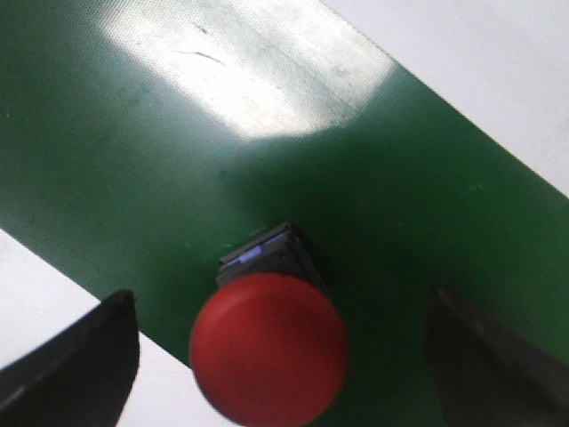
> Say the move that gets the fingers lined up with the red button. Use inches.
0.2 inches to the left, then 0.1 inches down.
